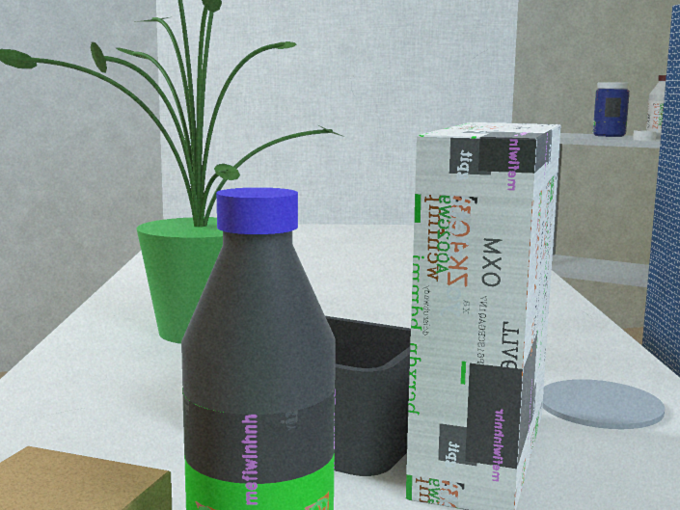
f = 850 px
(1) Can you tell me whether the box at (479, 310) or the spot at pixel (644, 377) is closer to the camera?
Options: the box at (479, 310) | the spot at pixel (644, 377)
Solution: the box at (479, 310)
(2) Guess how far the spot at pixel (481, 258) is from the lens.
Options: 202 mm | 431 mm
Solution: 431 mm
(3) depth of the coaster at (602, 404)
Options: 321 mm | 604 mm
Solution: 604 mm
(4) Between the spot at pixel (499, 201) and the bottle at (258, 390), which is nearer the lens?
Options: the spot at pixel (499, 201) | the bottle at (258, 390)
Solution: the bottle at (258, 390)
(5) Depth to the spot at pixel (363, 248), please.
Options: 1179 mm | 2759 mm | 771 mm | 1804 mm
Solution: 1179 mm
